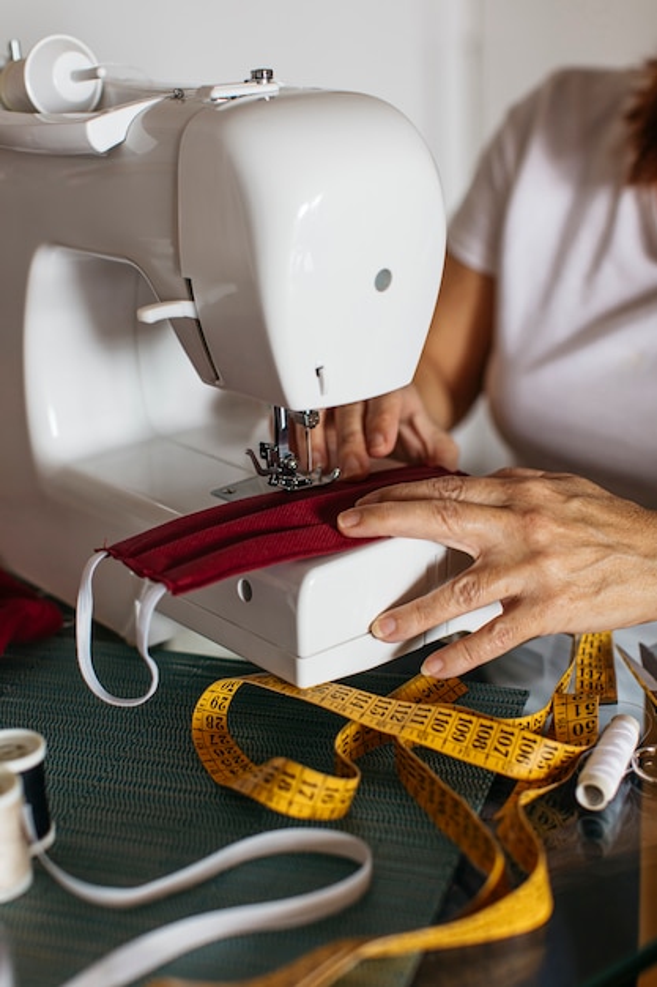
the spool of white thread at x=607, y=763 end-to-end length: 0.04m
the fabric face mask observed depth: 0.76m
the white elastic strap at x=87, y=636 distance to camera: 0.77m
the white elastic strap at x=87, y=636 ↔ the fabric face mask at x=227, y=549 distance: 0.07m
